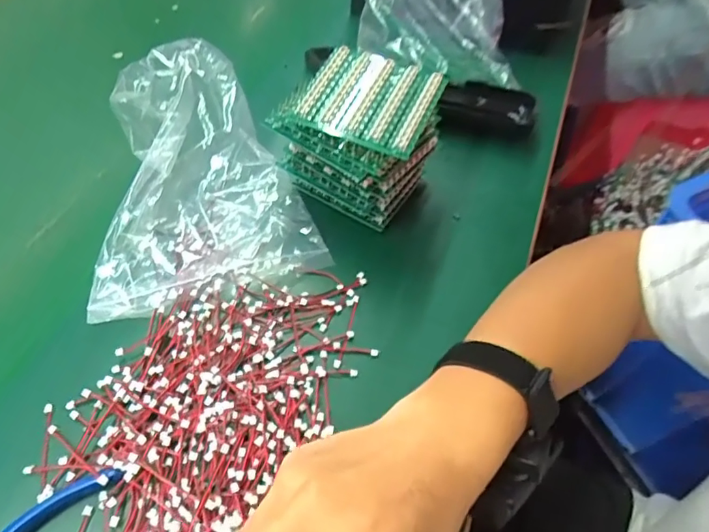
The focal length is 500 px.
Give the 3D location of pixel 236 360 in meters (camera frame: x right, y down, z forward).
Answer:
(-0.080, 0.064, 0.331)

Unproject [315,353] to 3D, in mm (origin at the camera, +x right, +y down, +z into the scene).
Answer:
(-27, 60, 339)

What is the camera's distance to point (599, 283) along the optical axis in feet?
1.070

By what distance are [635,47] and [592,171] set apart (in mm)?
433

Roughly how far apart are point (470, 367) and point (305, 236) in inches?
7.00

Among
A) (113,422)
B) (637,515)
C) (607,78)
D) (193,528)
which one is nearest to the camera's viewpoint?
(193,528)

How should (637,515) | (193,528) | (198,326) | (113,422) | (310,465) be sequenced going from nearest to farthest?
(310,465) < (193,528) < (113,422) < (198,326) < (637,515)

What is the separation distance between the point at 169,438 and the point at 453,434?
0.169 meters

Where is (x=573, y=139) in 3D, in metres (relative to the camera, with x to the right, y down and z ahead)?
(0.536, -0.310, 1.251)

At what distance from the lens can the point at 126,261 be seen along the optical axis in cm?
35.4

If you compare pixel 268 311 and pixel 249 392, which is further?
pixel 268 311

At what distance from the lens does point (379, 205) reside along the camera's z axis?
0.392m

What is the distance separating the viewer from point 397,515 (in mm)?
198

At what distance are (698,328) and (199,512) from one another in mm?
310

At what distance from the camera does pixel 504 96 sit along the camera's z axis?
0.505 m

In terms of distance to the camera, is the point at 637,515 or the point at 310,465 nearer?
the point at 310,465

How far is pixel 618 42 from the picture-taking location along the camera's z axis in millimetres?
977

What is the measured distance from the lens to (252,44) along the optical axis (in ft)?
4.346

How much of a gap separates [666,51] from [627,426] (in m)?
0.728

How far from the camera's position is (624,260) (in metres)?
0.330

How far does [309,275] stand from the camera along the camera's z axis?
14.92 inches

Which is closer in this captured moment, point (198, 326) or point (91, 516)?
point (91, 516)

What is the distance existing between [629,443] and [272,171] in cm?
60.6
